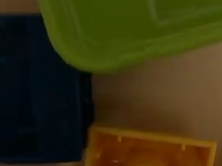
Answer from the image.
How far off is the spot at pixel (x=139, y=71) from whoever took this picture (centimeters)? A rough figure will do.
About 9 cm
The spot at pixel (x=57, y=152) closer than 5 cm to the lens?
No
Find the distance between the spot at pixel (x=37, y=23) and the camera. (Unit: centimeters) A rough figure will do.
About 7 cm
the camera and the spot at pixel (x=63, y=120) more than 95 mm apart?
No
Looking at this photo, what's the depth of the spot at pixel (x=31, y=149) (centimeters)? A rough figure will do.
About 7 cm
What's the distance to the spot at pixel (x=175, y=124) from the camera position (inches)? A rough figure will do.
About 4 in
